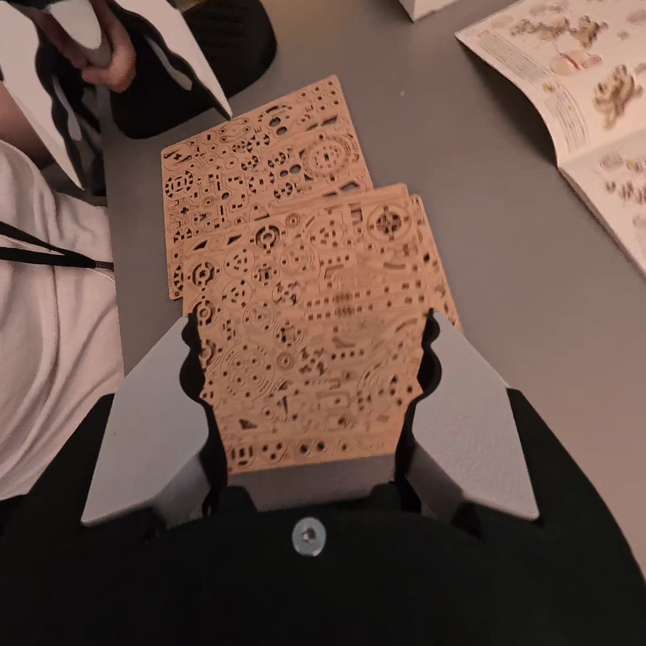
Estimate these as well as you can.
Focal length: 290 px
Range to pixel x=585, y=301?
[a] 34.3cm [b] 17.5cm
b
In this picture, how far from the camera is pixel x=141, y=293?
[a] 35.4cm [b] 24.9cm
b
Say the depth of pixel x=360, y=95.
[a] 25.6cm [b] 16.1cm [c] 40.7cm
a
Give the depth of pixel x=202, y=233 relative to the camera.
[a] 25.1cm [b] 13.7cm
a
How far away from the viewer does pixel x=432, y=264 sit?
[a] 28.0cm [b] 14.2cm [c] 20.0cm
c
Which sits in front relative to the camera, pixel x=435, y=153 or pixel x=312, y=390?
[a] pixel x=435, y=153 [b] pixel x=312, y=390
b
